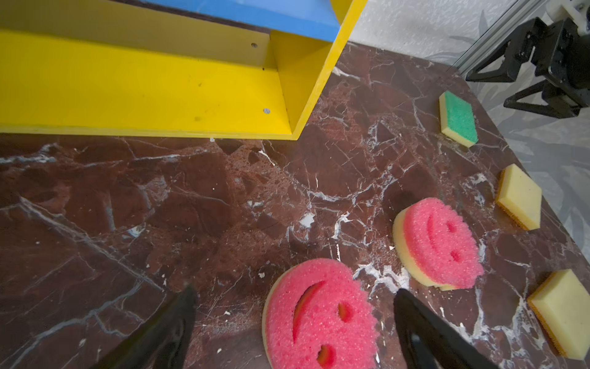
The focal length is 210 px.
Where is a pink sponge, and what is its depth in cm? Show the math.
Position in the image: (318, 319)
Endpoints: (263, 313), (371, 313)
Span in pixels = 371 - 263 = 108 px
Actual span ≈ 9.8 cm
Depth = focal length · actual span / span in pixels = 210 · 9.8 / 108 = 19.1 cm
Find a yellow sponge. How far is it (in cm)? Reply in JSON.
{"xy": [519, 192], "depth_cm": 38.4}
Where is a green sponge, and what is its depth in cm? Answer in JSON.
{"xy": [458, 123], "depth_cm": 42.7}
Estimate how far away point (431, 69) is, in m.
0.54
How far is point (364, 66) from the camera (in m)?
0.44
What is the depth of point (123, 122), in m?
0.22
